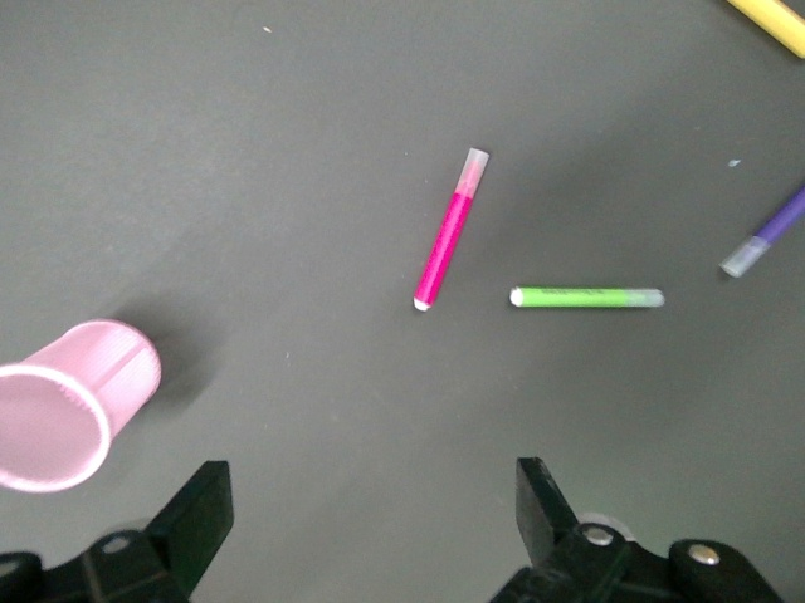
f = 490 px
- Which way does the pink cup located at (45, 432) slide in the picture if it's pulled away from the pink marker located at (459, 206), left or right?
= left
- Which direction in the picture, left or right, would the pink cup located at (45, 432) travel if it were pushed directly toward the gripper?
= right
